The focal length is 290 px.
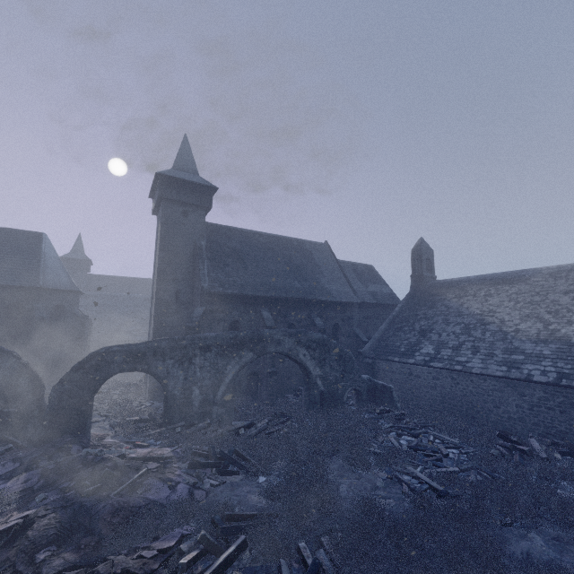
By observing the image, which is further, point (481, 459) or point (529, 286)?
point (529, 286)

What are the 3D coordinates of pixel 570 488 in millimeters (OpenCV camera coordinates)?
(9203, 6528, 9305)

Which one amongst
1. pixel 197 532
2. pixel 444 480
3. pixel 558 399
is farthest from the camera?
pixel 558 399

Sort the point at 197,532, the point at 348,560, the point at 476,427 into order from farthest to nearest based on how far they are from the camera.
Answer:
1. the point at 476,427
2. the point at 197,532
3. the point at 348,560

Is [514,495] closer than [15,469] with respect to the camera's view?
Yes

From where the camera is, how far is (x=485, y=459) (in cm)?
1059

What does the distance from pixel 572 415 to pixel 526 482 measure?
5.45 m

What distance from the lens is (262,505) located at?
26.9 ft

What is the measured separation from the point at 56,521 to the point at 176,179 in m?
19.3

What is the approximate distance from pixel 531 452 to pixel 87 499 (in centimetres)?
1499

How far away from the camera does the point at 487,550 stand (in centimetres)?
617

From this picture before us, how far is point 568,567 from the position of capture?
6.32m

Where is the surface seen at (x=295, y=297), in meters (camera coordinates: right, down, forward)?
(0.63, 0.76, 21.20)

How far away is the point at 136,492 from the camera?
8.20 m

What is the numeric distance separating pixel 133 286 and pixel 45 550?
5222 centimetres

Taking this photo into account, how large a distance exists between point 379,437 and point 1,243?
28.9m

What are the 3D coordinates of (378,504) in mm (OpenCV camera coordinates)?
(2554, 6042, 7973)

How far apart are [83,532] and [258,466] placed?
16.6 ft

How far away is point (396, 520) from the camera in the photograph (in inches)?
280

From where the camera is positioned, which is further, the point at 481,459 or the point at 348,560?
the point at 481,459

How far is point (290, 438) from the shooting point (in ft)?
40.2

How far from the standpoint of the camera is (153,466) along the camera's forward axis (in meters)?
9.61

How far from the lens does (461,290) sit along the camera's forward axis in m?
21.6
